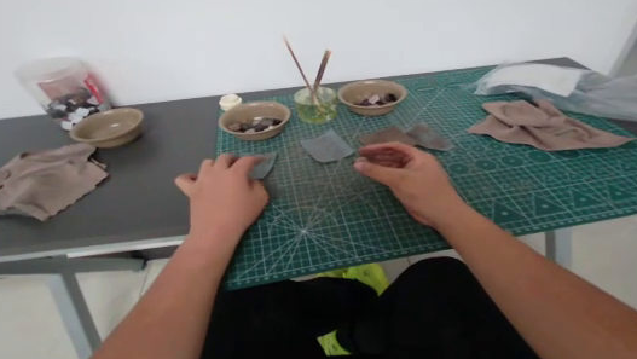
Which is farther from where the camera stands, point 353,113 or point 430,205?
point 353,113

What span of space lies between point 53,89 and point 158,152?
272 mm

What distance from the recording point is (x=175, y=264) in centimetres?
38.9

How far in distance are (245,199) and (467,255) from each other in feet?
0.783

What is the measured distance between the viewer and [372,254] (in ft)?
1.438

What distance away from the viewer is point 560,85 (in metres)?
0.588

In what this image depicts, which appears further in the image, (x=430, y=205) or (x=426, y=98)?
(x=426, y=98)

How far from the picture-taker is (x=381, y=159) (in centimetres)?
47.3

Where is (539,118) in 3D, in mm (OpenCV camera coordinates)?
(317, -116, 531)

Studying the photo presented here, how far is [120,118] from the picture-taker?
2.028ft

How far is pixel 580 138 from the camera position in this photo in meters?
0.523

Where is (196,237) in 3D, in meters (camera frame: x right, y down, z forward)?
(-0.124, 0.075, 0.404)

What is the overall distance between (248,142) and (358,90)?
0.731 feet

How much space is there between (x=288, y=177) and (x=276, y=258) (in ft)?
0.459

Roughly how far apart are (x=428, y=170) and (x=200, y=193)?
0.258 m

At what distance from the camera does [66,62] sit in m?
0.618

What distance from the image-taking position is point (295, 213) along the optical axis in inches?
18.80

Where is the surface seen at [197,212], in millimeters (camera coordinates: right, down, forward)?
(-135, 46, 438)

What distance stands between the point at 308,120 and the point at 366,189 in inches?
8.39

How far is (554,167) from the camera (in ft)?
1.625
